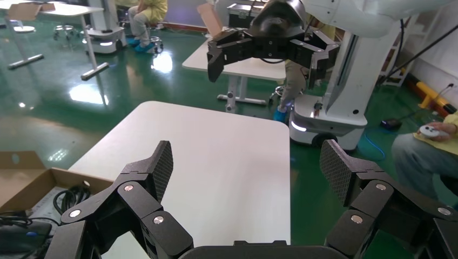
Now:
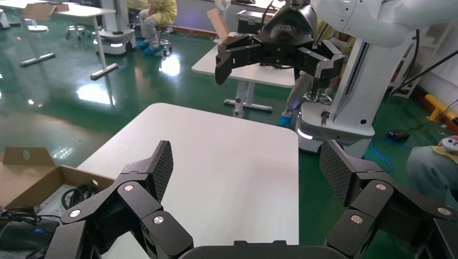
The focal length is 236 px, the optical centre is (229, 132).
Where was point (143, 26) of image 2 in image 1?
[133, 23]
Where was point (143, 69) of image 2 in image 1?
[135, 67]
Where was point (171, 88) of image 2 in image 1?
[164, 86]
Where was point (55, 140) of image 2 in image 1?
[48, 142]
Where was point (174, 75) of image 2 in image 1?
[166, 72]
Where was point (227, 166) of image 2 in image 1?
[219, 161]
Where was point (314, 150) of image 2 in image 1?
[308, 142]
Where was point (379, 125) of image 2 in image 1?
[371, 115]
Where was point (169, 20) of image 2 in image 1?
[159, 17]
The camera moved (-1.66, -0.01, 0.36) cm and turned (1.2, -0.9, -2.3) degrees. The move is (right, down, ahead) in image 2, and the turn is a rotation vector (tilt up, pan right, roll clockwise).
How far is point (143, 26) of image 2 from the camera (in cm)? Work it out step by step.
Match in image 1: (133, 23)
Lens distortion: small
With the camera's turn undone = (133, 23) rotated by (-1.2, 0.9, 2.3) degrees = (142, 26)
Shift in x = 142 - 143 = -1 px, too small to triangulate
Depth by eye ≈ 349.5 cm
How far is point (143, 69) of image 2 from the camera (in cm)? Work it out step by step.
Match in image 1: (135, 67)
Lens distortion: small
With the camera's turn undone = (135, 67) rotated by (-1.2, 0.9, 2.3) degrees = (142, 69)
Shift in x = 142 - 143 = -1 px, too small to triangulate
Depth by eye ≈ 310.0 cm
